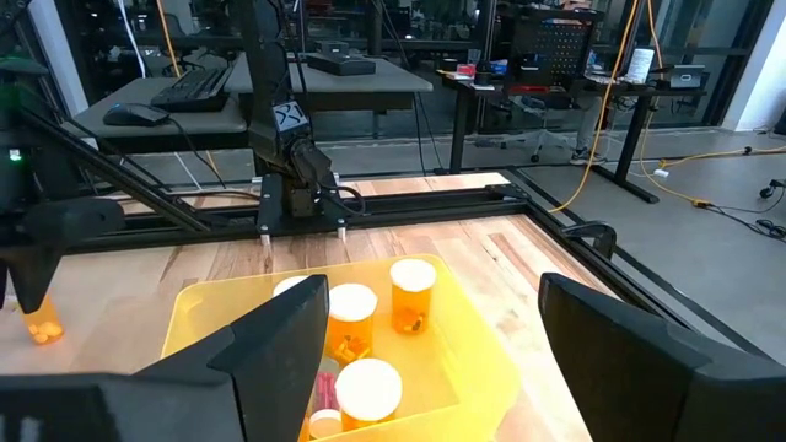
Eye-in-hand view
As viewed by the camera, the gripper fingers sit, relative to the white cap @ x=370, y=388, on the right.
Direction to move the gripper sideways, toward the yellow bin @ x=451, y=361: right.
